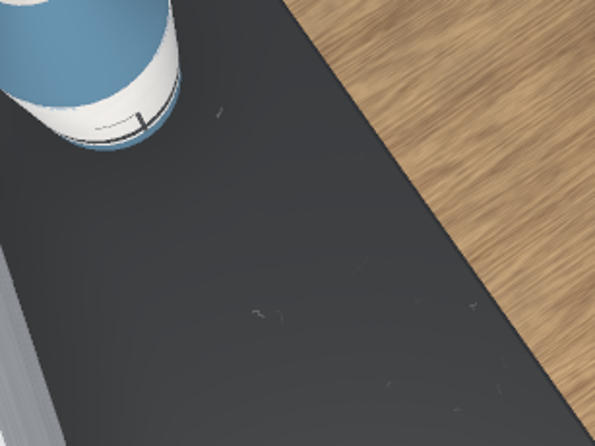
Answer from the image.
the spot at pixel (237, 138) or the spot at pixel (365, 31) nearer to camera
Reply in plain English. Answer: The spot at pixel (237, 138) is closer to the camera.
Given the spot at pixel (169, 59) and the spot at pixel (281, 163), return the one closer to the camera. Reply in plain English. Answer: Closer: the spot at pixel (169, 59)
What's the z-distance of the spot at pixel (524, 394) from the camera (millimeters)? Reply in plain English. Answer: 319 millimetres or so.
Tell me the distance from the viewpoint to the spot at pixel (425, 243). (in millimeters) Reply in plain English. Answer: That's 318 millimetres.
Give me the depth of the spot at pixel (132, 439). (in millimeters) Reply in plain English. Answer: It's roughly 304 millimetres from the lens.
